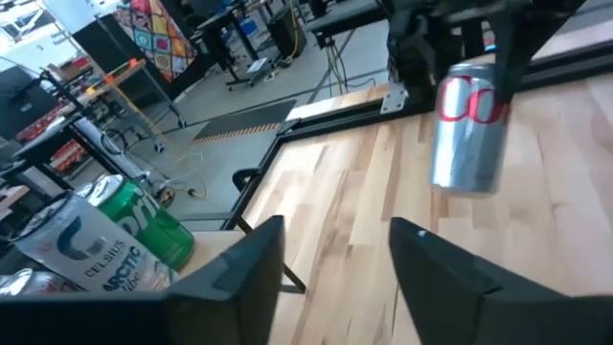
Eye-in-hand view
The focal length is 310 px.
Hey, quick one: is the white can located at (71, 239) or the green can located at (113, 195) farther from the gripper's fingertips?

green can

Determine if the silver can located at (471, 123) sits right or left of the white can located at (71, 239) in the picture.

right

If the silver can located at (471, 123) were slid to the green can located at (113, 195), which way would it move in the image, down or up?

down

